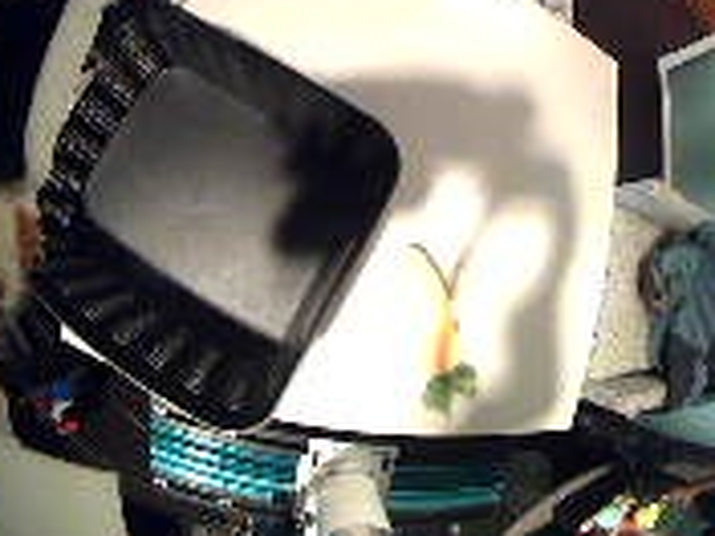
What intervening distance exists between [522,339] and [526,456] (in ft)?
4.385

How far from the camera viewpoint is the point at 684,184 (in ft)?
4.136

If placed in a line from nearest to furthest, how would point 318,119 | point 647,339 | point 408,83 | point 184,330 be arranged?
point 318,119
point 184,330
point 408,83
point 647,339

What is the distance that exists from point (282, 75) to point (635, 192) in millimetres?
1129

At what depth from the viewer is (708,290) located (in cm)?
69.6

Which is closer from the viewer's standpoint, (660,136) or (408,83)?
(408,83)

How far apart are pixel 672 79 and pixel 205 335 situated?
3.280 m

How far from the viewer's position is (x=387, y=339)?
0.393 metres

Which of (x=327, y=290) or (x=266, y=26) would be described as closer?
(x=327, y=290)

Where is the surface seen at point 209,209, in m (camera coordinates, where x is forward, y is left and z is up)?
(0.355, 0.181, 0.065)

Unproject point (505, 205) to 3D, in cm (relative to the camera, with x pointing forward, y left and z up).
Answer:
(40.7, -21.8, 9.2)

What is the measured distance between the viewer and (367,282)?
38.6 cm

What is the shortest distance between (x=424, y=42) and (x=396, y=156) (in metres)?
0.285

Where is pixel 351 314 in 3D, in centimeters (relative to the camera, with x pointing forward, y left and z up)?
(38.6, 0.9, -5.8)

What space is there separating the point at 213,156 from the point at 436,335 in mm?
366

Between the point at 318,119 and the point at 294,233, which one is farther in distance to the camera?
the point at 294,233

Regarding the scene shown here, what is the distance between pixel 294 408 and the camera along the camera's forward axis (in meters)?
0.382

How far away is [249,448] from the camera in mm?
423

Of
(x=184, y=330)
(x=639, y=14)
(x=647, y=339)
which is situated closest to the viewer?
(x=184, y=330)

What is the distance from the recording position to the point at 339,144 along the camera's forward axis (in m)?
0.318

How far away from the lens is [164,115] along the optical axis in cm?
33.8

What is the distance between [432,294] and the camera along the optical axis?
15.69 inches

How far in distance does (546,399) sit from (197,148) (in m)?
0.639
